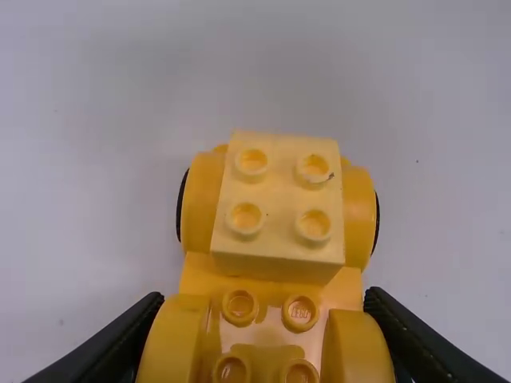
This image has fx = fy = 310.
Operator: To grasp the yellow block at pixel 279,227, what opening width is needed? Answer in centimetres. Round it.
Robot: 3
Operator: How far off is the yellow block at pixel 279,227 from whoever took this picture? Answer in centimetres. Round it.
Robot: 7
